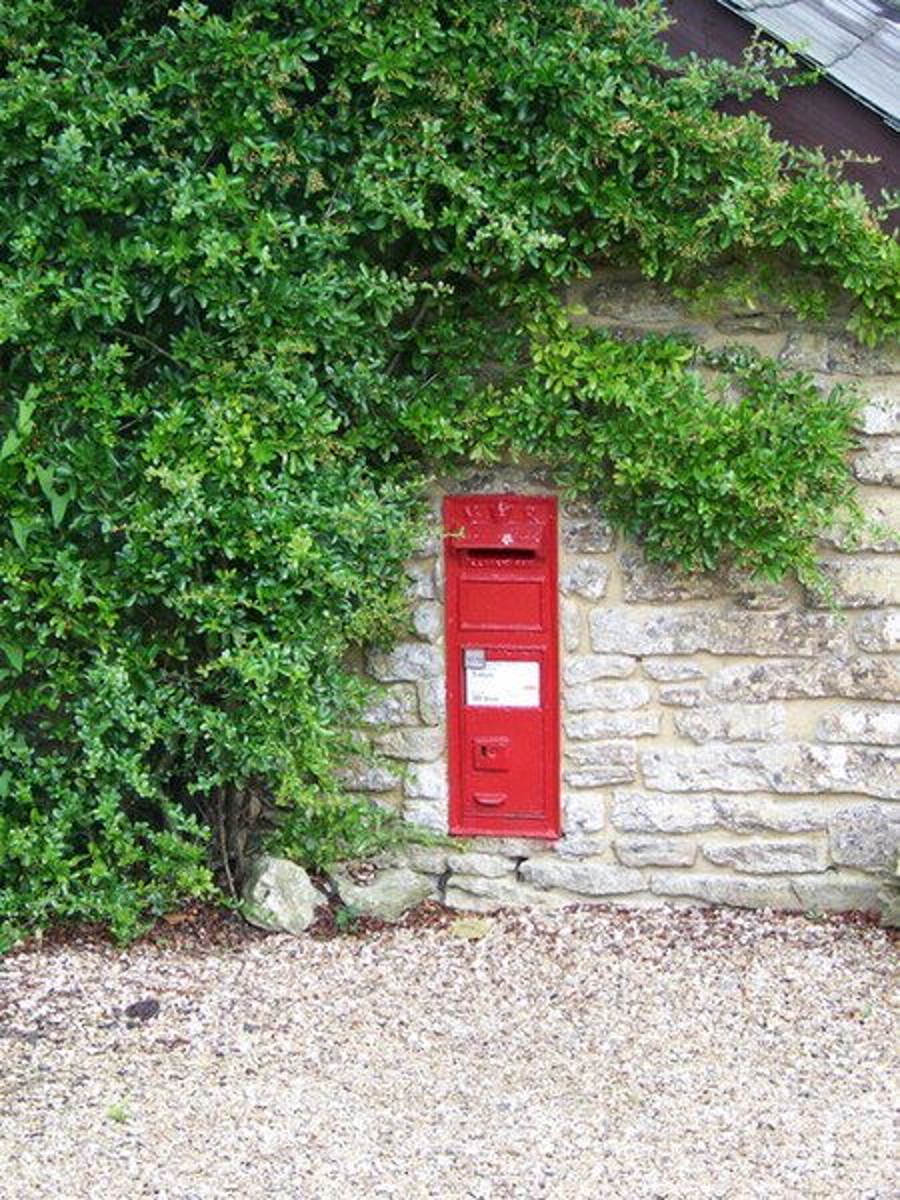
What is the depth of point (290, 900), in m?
5.62
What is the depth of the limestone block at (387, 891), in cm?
581.2
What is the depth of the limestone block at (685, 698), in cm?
568.4
